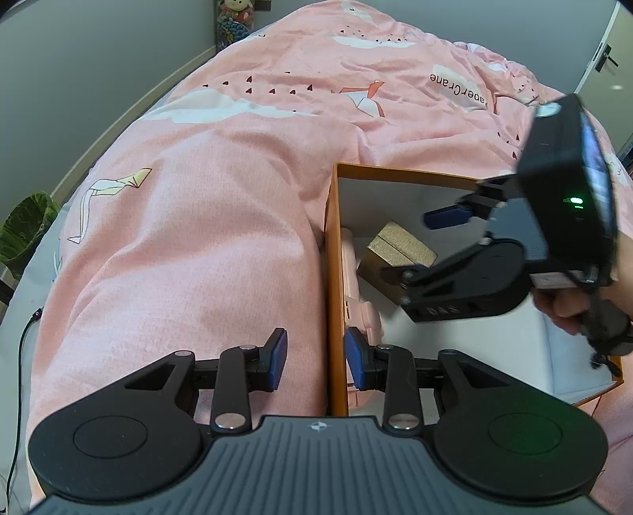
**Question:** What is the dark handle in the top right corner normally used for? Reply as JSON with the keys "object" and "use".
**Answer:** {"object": "door handle", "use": "opening and closing a door"}

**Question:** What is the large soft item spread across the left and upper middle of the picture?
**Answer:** A pink quilt

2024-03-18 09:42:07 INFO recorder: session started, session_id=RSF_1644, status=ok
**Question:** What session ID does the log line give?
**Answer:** The session ID is RSF_1644.

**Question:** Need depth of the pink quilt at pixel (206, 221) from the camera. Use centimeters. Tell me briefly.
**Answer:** The range from the camera to the pink quilt at pixel (206, 221) is 20.8 centimeters.

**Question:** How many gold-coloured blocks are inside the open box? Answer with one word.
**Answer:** One

